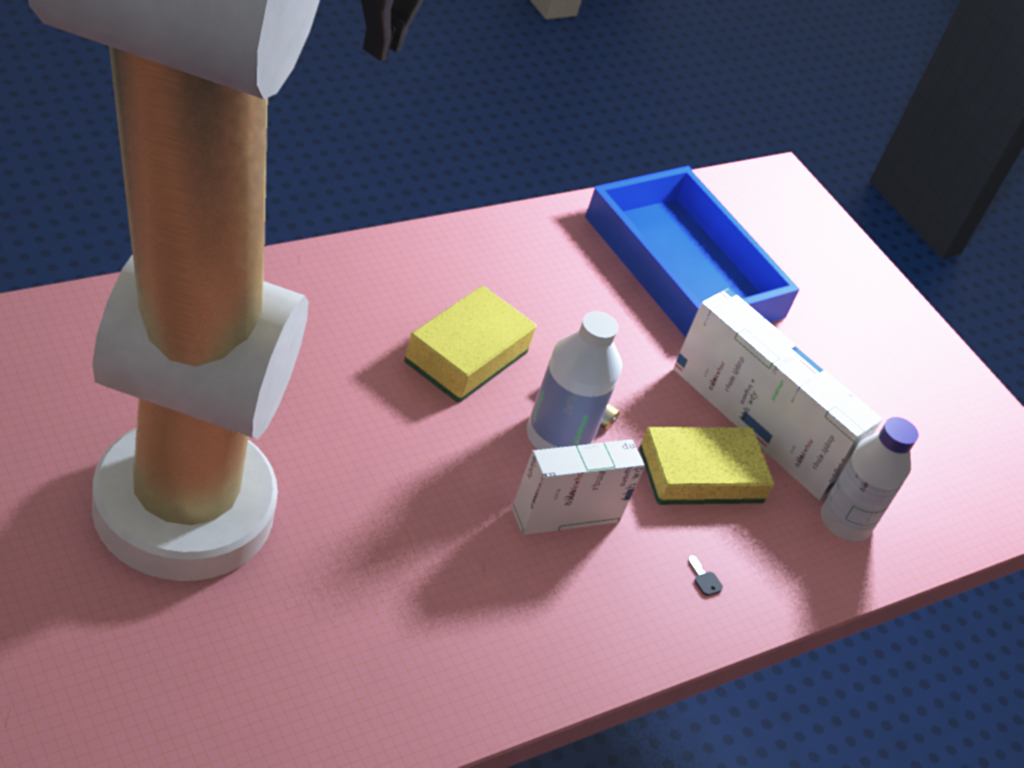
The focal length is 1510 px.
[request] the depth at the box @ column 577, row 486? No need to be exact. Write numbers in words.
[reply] One hundred twenty-two centimetres.
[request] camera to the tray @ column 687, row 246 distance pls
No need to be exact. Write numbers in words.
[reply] One hundred fifty-six centimetres.
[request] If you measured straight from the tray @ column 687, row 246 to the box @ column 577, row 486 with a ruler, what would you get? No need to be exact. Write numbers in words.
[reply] Forty-two centimetres.
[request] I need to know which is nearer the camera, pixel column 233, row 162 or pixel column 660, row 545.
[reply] Pixel column 233, row 162.
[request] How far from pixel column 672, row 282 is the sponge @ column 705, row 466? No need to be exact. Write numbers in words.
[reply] Twenty-three centimetres.
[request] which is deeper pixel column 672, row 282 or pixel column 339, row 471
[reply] Pixel column 672, row 282.
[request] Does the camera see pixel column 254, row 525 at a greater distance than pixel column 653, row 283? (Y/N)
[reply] N.
